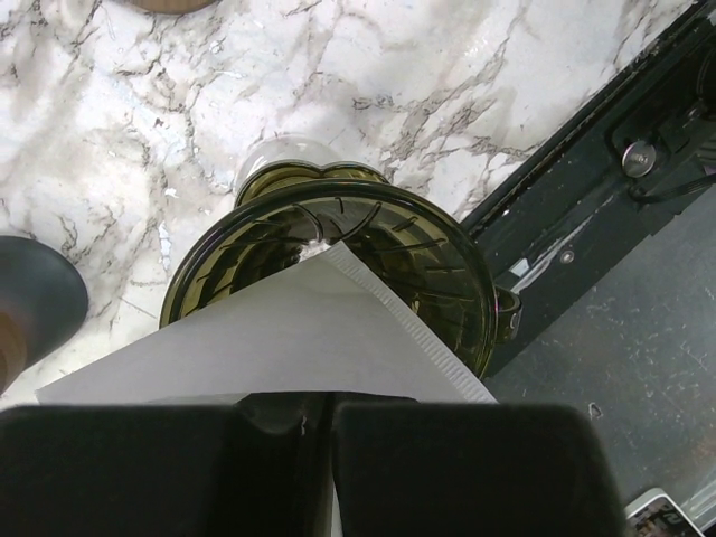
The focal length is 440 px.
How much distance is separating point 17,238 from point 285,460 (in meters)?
0.341

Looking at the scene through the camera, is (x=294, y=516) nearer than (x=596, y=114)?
Yes

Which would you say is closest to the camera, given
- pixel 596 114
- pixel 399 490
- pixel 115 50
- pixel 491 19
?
pixel 399 490

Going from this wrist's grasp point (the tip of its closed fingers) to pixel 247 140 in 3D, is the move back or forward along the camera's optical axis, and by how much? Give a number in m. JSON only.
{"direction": "forward", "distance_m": 0.158}

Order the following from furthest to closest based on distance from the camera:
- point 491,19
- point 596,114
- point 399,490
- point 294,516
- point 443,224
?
1. point 596,114
2. point 491,19
3. point 443,224
4. point 294,516
5. point 399,490

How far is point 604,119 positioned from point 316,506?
0.383 metres

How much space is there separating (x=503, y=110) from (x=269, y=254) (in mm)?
249

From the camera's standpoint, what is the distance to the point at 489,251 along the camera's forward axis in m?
0.377

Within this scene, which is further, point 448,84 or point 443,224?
point 448,84

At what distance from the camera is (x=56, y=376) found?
347 mm

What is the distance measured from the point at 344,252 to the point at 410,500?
0.504 feet

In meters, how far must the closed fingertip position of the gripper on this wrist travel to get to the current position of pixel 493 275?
0.270

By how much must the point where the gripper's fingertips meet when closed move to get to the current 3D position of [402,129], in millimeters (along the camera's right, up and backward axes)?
(37, 126, -174)

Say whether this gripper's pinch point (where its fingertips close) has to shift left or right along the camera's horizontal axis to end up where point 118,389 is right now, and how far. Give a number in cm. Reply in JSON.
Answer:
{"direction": "left", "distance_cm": 4.6}

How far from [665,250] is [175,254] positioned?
1.419 feet

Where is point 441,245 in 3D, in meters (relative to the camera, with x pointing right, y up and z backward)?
(0.025, 0.009, -0.141)

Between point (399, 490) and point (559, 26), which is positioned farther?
point (559, 26)

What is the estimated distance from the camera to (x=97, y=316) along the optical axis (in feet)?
1.100

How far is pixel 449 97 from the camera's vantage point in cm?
32.1

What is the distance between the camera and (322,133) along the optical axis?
31.4 centimetres

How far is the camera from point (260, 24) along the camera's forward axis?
0.281 meters

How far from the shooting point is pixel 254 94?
0.971 ft

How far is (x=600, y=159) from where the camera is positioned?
361 mm

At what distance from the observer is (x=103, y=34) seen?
10.53 inches

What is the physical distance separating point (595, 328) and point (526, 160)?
0.626ft

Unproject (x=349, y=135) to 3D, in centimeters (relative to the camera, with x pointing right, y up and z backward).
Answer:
(-0.9, 10.0, -31.8)

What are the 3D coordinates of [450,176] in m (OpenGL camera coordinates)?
(0.069, 0.077, -0.344)
